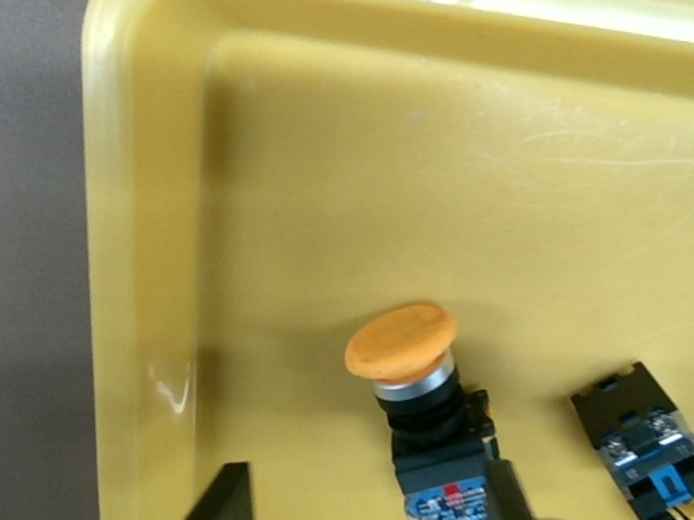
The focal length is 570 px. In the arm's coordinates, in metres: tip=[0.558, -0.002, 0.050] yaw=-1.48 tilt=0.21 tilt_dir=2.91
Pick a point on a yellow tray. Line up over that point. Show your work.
Yellow tray: at (340, 129)
Going straight down, the gripper lands at: (377, 425)
Offset right in the picture ≈ -0.012 m
Offset up in the picture ≈ 0.097 m
Picture right, in the arm's axes = (cos(yaw), sin(yaw)) = (cos(-1.48), sin(-1.48)) = (0.091, -0.996)
Picture up, in the arm's axes = (-sin(yaw), cos(yaw)) = (0.996, 0.091)
Move = offset right × picture right + offset up × picture up = -0.012 × (0.091, -0.996) + 0.097 × (0.996, 0.091) = (0.096, 0.021) m
Goal = tip + move = (0.558, -0.002) + (0.096, 0.021) = (0.654, 0.019) m
Length of the move = √(0.096² + 0.021²) = 0.098 m
Already lined up (within 0.02 m)? 0.098 ≥ 0.02, so no
